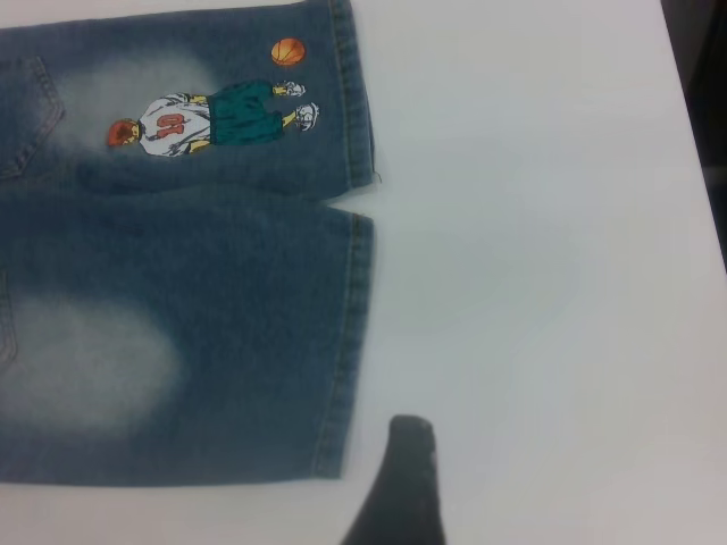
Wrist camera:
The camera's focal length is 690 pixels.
Tell me: the spot at pixel <716, 328> or the spot at pixel <708, 28>, which is nearer the camera? Answer: the spot at pixel <716, 328>
